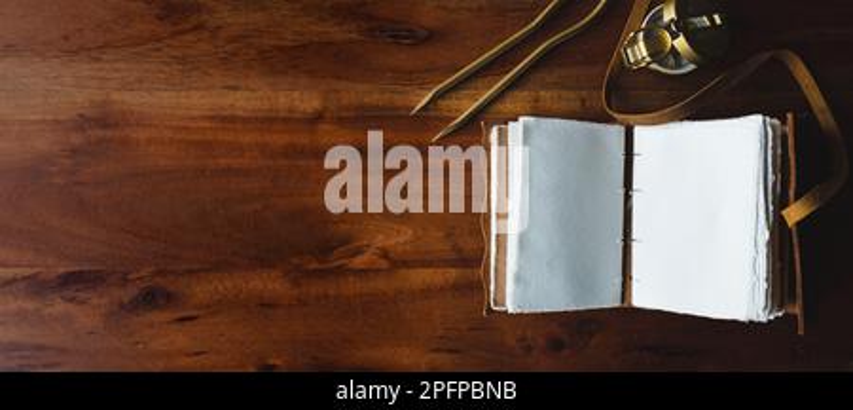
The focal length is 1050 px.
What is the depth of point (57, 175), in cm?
88.2
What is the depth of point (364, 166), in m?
0.883
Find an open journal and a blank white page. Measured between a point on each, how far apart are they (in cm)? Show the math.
Open journal: at (635, 219), depth ≈ 85.4 cm
Blank white page: at (704, 219), depth ≈ 83.1 cm
Difference in the image plane ≈ 5.0 cm
Depth difference = 85.4 - 83.1 = 2.3 cm
Straight-line distance = √(difference in the image plane² + depth difference²) = √(5.0² + 2.3²) = 5.5 cm
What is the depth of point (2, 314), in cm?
88.3
